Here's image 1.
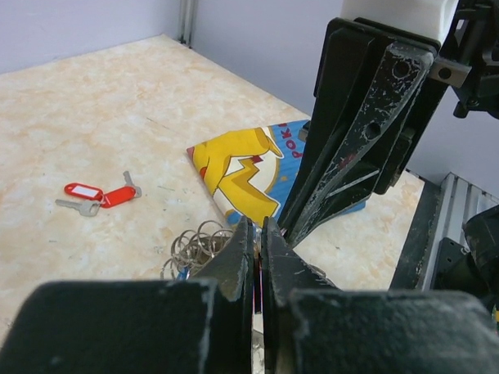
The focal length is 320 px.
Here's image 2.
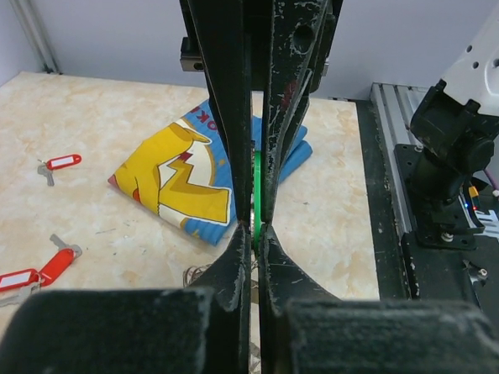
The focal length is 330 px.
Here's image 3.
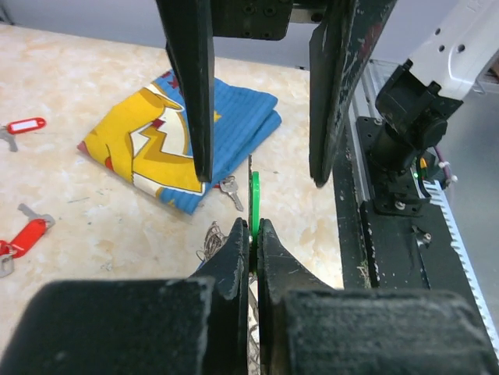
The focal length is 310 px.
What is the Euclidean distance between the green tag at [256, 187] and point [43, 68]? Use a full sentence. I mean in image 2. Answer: Between the green tag at [256, 187] and point [43, 68], the distance is 32.5in.
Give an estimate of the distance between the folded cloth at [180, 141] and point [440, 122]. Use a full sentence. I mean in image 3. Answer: Measured in 3D, the distance from the folded cloth at [180, 141] to point [440, 122] is 12.9in.
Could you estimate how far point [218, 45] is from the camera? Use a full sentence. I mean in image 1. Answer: The z-distance from the camera to point [218, 45] is 32.2in.
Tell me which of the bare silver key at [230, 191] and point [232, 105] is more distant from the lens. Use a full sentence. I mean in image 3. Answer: In terms of distance to the camera, between the bare silver key at [230, 191] and point [232, 105] the larger belongs to point [232, 105].
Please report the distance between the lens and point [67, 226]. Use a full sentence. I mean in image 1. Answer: The camera sees point [67, 226] at a depth of 15.1in.
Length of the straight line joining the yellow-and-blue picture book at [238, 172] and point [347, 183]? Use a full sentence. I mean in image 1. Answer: The Euclidean distance from the yellow-and-blue picture book at [238, 172] to point [347, 183] measures 11.8in.
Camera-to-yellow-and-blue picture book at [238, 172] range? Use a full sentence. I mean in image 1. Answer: The yellow-and-blue picture book at [238, 172] lies at roughly 18.9in from the camera.
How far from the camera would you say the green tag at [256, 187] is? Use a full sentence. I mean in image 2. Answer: In camera coordinates, the green tag at [256, 187] has a depth of 5.5in.
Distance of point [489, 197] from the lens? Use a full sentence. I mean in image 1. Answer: The photo places point [489, 197] at a depth of 24.9in.
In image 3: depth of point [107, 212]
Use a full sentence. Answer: The distance between the camera and point [107, 212] comes out to 14.6in.
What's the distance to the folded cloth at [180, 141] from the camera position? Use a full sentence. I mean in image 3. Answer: The depth at the folded cloth at [180, 141] is 16.7in.
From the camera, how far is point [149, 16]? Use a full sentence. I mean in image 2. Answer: From the look of it, point [149, 16] is 26.0in from the camera.
